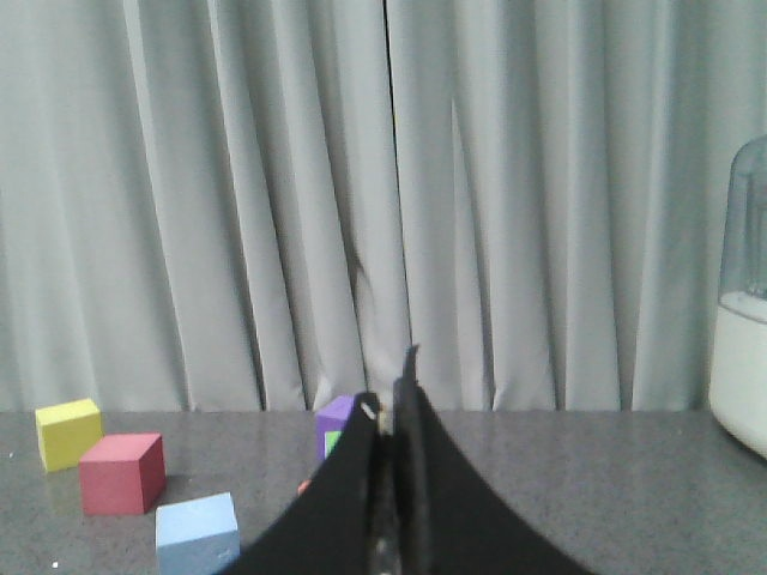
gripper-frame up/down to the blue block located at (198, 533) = 277 millimeters down
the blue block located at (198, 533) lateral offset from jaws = 145 millimeters to the left
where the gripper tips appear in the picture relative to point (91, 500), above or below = above
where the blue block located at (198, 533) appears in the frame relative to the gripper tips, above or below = below
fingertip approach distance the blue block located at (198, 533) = 260 millimeters
